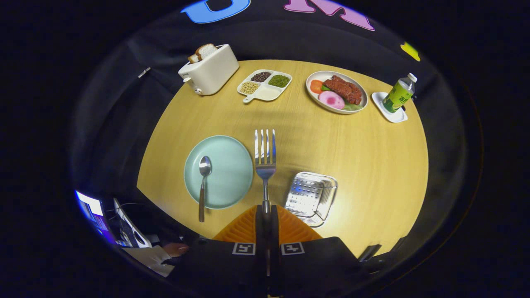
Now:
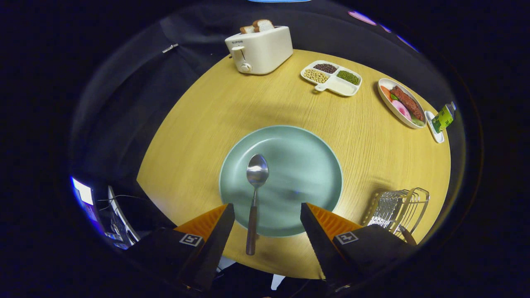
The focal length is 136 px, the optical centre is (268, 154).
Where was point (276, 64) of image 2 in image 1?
[222, 83]
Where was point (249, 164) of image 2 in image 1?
[201, 163]
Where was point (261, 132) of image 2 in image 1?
[205, 142]
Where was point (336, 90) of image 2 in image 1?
[261, 97]
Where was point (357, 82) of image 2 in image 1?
[285, 83]
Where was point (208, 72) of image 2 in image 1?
[177, 94]
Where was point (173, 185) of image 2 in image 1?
[163, 184]
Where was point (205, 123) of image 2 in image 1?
[177, 139]
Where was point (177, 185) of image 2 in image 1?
[165, 183]
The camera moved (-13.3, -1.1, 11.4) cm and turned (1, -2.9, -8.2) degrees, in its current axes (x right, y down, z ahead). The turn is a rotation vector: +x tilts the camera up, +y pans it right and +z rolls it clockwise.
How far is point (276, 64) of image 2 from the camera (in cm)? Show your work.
In image 1: (222, 83)
Lens distortion: too large to triangulate
Depth ≈ 31.7 cm
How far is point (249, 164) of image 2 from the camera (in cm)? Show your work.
In image 1: (201, 163)
Lens distortion: too large to triangulate
Depth ≈ 23.0 cm
